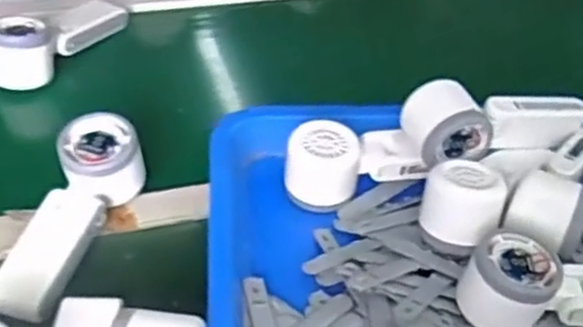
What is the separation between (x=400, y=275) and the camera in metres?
0.540

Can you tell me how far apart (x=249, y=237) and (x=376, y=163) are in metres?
0.123

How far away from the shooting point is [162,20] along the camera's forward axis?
1163mm

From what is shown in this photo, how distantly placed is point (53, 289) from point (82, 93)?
0.312m

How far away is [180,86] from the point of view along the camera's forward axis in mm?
1205

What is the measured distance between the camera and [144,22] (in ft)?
3.765

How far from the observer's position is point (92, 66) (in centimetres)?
80.5

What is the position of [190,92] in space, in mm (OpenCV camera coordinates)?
(-162, -114, 1219)

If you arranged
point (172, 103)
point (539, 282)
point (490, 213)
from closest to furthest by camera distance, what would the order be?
point (539, 282) < point (490, 213) < point (172, 103)

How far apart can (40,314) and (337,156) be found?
24.4 cm

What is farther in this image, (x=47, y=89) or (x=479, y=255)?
(x=47, y=89)

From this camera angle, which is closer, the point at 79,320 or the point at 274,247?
the point at 79,320

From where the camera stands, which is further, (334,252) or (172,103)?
(172,103)

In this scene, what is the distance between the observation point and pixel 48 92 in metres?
0.773

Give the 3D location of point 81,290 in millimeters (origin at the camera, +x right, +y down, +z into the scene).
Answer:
(-151, 92, 543)

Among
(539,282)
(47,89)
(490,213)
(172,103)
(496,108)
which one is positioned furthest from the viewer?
(172,103)

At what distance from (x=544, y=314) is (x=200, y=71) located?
0.817 meters

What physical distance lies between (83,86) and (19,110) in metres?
0.067

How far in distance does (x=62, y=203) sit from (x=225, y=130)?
13.8 cm

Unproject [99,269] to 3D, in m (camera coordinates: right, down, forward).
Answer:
(-0.141, 0.078, 0.556)

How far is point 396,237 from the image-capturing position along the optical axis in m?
0.569

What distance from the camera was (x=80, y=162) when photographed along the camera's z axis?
57.4 cm

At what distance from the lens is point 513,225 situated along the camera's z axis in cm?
54.4
